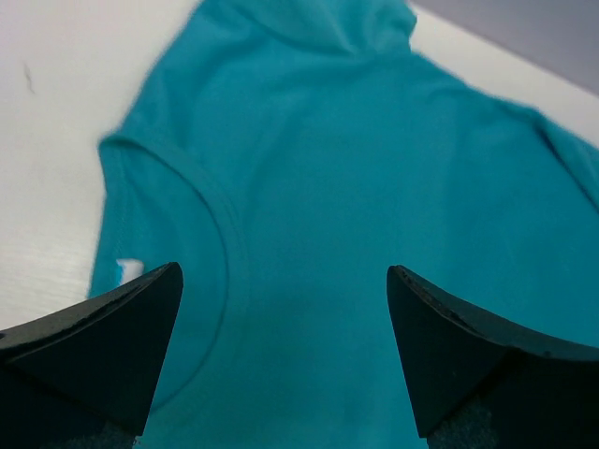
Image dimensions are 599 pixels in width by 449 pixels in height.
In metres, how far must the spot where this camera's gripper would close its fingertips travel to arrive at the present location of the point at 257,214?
0.107

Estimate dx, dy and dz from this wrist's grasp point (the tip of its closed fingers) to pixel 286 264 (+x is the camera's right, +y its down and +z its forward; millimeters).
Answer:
(-2, 7, 101)

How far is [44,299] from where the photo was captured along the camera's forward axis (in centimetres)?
20.1

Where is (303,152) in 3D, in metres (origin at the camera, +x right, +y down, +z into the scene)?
(0.005, -0.056, 0.272)

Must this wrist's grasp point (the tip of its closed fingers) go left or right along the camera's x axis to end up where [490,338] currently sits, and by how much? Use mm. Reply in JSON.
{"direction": "right", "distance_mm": 45}

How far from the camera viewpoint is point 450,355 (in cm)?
8.9

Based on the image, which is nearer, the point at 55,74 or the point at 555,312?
the point at 55,74

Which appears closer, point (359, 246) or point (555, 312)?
point (359, 246)

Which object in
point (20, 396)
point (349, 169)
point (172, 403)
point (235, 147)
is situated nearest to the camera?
point (20, 396)

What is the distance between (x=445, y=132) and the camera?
1.057 feet

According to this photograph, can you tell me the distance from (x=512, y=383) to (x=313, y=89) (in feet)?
0.858

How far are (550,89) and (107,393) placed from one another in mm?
479

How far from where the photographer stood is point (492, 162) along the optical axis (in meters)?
0.335

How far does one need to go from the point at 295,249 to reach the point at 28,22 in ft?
0.724

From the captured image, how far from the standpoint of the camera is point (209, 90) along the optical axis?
0.257 meters

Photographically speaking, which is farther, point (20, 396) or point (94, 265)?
point (94, 265)

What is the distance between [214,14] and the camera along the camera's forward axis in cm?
26.8

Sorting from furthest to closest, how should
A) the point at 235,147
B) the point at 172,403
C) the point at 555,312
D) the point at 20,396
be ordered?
the point at 555,312 → the point at 235,147 → the point at 172,403 → the point at 20,396

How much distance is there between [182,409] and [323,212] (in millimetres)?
155

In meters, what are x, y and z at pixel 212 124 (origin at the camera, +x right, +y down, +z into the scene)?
(-0.058, -0.072, 0.254)

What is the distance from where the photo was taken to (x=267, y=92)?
0.892ft

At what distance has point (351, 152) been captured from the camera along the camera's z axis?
0.286m

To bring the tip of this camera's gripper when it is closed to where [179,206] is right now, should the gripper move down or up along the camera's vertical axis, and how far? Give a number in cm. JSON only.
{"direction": "up", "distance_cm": 3.1}

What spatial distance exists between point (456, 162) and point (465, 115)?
0.168 feet

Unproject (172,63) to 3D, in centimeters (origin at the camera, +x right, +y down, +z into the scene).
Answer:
(-8.5, -11.3, 25.0)

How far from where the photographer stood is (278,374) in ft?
0.765

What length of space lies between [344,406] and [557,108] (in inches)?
14.87
